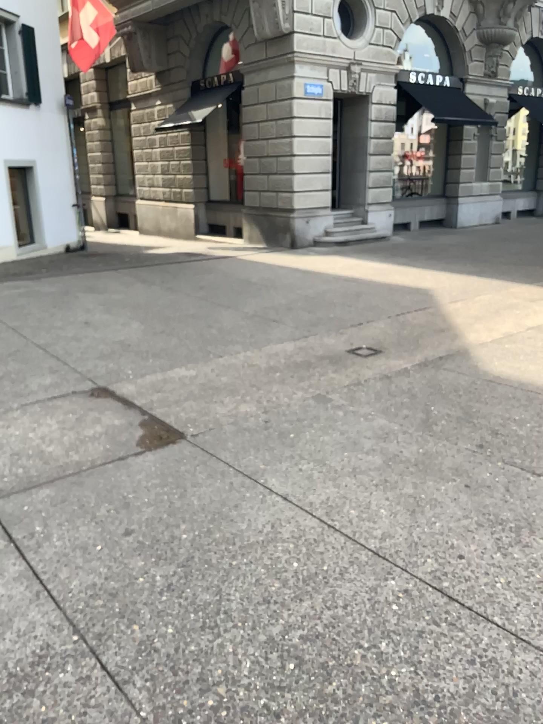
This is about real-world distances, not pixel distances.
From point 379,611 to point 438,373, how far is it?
8.87 feet

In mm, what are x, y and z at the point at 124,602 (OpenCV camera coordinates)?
(-533, 907, 2221)

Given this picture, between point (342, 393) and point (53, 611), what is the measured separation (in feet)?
8.23

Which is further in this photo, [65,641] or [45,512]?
[45,512]

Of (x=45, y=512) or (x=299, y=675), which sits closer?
(x=299, y=675)

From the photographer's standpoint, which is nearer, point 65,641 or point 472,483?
point 65,641

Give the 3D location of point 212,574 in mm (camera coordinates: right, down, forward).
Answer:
(-226, 853, 2357)

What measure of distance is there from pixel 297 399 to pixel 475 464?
134 centimetres

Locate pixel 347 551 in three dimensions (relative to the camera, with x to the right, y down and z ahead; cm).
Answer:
(32, 81, 248)

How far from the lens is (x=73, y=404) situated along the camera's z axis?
4090 millimetres

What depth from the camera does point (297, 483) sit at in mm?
3035

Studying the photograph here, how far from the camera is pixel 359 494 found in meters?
2.92

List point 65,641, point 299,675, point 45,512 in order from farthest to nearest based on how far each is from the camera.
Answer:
point 45,512, point 65,641, point 299,675

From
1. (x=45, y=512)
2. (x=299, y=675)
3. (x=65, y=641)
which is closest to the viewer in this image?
(x=299, y=675)

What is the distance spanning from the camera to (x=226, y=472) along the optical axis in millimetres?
3166

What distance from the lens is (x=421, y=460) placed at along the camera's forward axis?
325 cm

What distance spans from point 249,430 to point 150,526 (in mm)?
1119

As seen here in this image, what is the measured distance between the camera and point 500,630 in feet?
6.72

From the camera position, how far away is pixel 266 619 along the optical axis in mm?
2125

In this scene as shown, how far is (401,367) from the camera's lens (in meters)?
4.72

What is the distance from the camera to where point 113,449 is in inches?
136

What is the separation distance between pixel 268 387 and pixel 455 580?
227cm

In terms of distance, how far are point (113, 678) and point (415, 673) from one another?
0.94m
